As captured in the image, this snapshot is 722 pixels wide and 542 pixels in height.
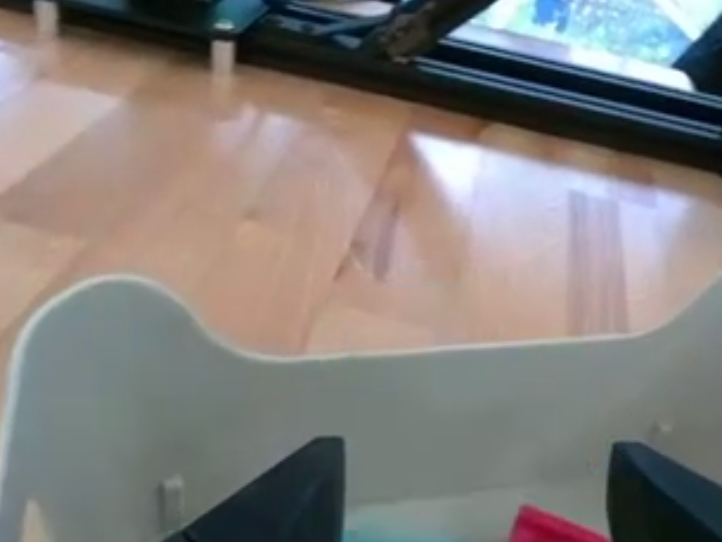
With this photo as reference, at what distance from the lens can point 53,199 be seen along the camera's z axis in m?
0.324

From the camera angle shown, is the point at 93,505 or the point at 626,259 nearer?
the point at 93,505

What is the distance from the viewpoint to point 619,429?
0.225m

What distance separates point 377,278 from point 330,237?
3.2 centimetres

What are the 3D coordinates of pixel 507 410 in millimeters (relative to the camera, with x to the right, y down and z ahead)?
(40, 38, 206)

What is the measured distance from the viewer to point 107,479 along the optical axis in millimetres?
170

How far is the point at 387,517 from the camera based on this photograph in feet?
0.689

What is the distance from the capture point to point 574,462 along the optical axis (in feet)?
0.748

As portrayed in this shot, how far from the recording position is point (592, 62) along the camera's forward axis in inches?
19.65

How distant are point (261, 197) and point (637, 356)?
0.636 feet

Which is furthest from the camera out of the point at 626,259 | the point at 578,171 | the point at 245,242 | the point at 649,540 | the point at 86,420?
the point at 578,171

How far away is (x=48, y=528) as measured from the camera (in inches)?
5.21

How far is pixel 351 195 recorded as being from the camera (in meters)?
0.364

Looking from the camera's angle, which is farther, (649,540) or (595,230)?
(595,230)

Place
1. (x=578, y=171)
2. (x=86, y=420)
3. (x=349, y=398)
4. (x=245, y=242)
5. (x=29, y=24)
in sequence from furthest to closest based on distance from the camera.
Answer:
(x=29, y=24)
(x=578, y=171)
(x=245, y=242)
(x=349, y=398)
(x=86, y=420)

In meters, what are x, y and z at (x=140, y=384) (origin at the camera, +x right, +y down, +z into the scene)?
(-0.048, 0.025, 0.168)

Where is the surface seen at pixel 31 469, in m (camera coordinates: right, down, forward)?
(-0.053, 0.032, 0.123)

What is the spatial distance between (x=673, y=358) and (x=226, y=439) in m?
0.126

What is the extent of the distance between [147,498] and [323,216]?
180 mm

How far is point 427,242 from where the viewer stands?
1.113 feet

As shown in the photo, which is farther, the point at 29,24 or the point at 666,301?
the point at 29,24

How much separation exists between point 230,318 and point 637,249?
0.651ft

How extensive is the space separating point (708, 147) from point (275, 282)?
28.5 cm
